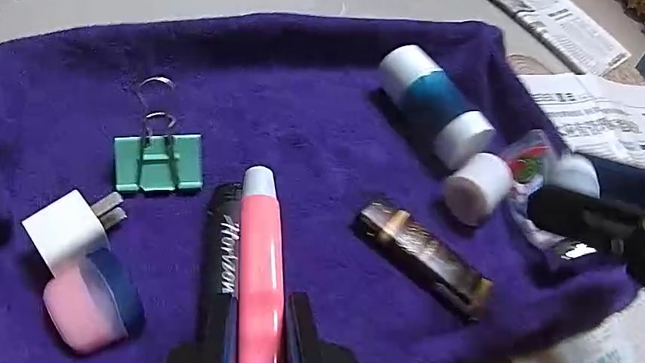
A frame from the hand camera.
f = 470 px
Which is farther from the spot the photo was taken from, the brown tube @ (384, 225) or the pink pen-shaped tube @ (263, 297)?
brown tube
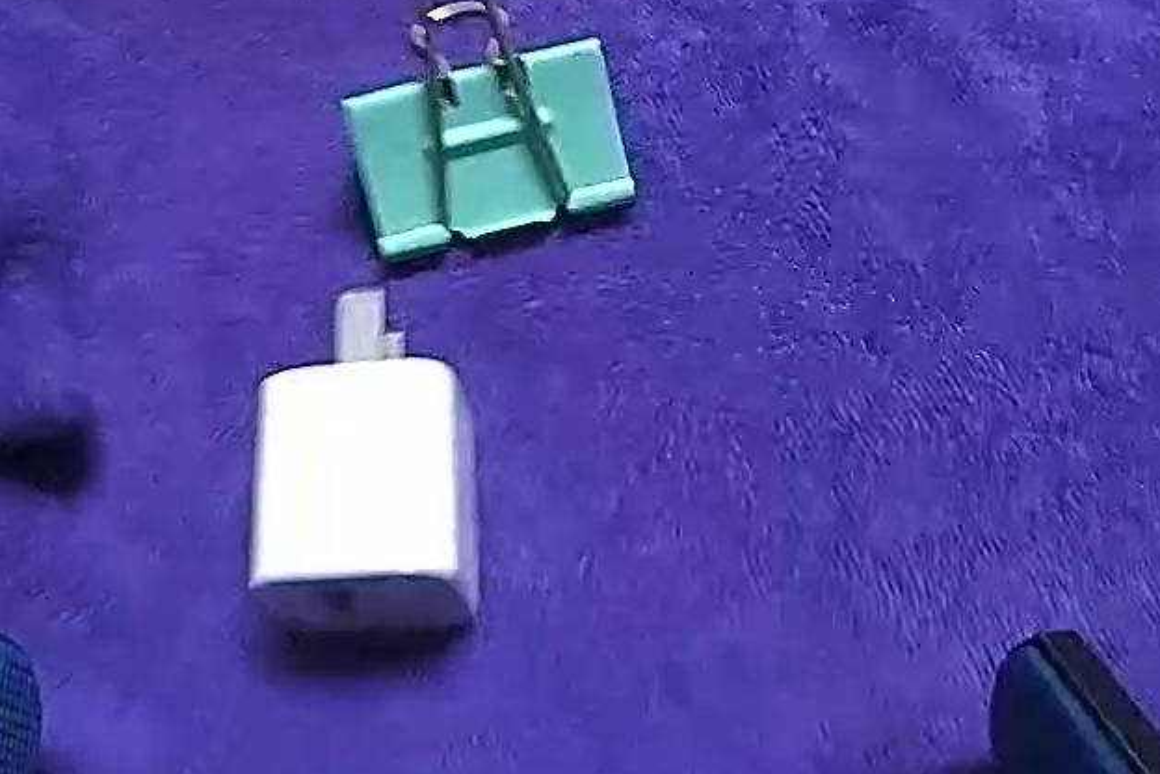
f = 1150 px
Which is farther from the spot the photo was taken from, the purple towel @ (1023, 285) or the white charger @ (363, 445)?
purple towel
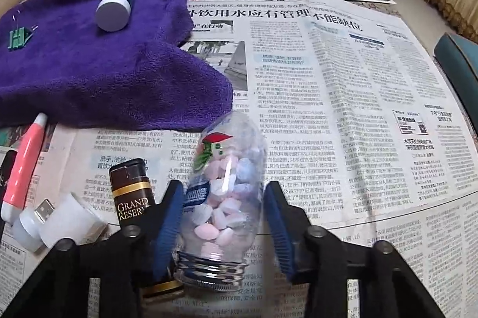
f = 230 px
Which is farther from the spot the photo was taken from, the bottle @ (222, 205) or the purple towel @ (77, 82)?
purple towel
